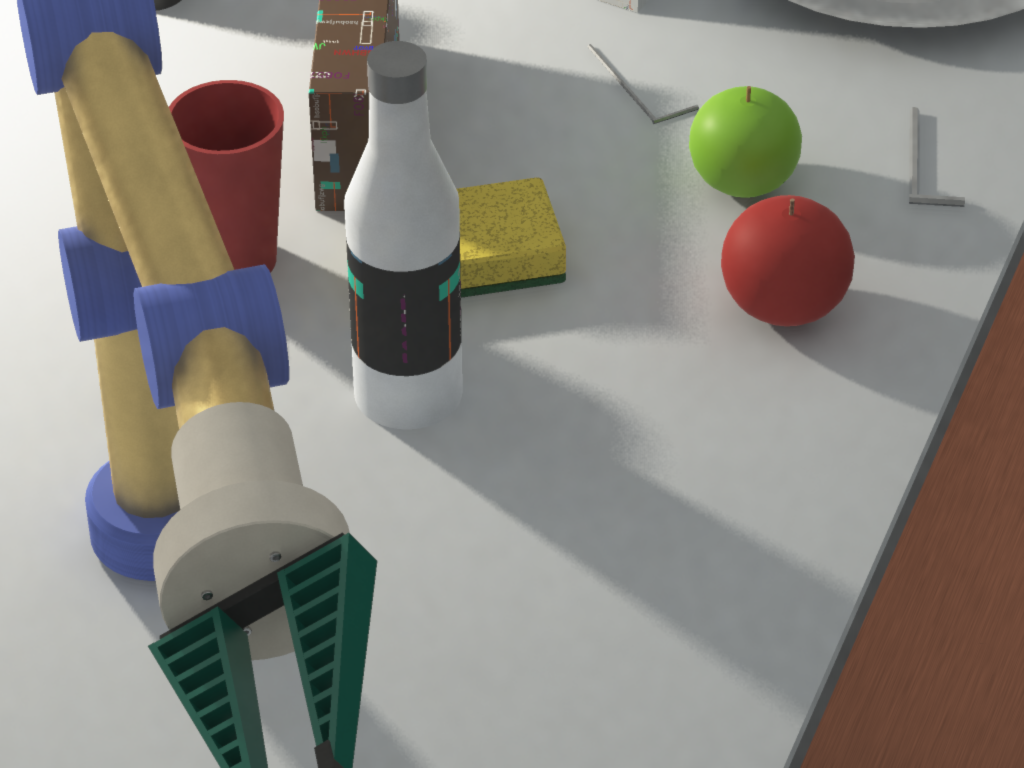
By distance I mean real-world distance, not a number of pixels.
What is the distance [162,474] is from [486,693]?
0.199 metres

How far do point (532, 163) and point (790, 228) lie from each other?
0.210 meters

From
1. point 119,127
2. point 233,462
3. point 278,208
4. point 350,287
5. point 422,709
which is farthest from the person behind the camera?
point 278,208

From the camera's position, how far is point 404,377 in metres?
1.691

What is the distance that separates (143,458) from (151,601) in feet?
0.271

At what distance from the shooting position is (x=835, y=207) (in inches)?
72.96

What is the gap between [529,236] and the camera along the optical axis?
5.881ft

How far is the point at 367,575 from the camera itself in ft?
4.234

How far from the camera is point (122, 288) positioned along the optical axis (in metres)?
1.506

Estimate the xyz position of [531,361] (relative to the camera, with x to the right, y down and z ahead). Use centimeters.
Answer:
(1.1, -1.3, 175.7)

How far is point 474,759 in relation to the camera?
1.549 metres

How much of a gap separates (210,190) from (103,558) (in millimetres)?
231

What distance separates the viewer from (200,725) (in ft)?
4.164

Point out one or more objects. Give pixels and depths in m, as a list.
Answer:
- hex key [636,98]: 1.924 m
- bottle [403,254]: 1.631 m

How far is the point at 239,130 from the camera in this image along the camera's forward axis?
178.8 centimetres

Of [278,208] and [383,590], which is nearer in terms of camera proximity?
[383,590]

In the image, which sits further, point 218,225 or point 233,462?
point 218,225

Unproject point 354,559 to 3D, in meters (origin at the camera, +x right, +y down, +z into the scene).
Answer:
(-0.064, 0.072, 1.285)
